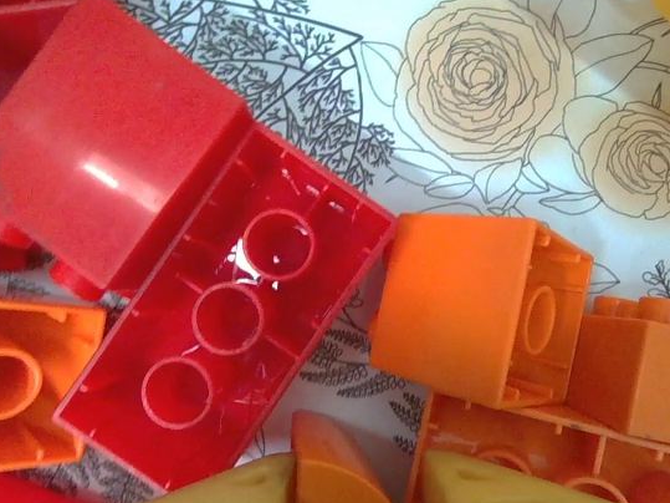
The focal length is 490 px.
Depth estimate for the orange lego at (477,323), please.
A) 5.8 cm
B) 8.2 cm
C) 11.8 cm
B)
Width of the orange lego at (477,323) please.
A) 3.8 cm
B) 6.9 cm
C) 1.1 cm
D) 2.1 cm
A)
